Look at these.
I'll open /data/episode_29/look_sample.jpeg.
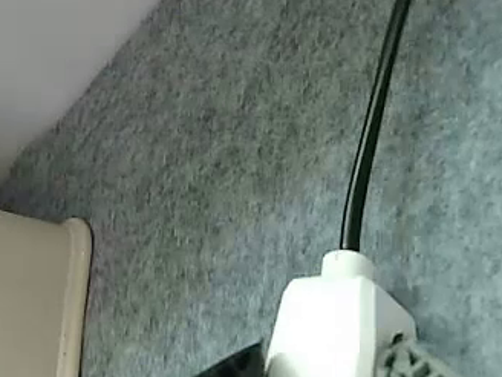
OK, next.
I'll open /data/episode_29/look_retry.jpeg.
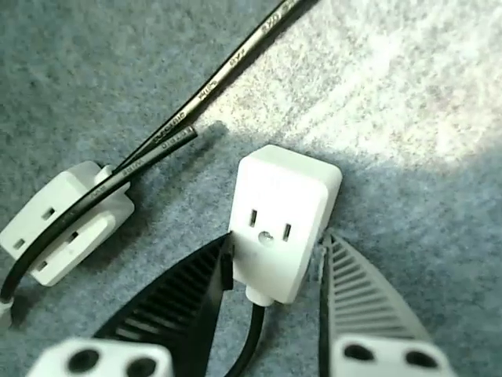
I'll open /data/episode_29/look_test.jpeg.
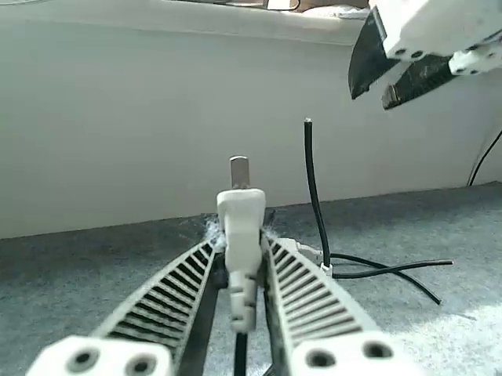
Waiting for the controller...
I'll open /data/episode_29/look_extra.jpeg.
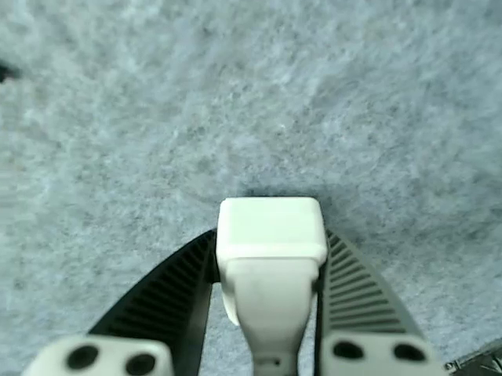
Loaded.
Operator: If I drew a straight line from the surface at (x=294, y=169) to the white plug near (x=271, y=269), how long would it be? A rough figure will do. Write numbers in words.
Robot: Three centimetres
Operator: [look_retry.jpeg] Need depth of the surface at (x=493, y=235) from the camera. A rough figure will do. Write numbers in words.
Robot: Twelve centimetres
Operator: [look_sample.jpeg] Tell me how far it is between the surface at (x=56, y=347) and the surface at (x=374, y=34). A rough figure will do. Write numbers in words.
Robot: Twenty-two centimetres
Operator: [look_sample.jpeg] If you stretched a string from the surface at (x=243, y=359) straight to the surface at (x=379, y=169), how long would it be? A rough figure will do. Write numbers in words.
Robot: Eight centimetres
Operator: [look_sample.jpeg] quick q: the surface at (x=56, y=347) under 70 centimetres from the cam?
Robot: Yes
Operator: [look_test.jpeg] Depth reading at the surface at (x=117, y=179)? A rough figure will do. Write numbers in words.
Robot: Forty-three centimetres
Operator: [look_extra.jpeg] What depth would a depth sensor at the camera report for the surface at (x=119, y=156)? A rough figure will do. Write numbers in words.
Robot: Ten centimetres
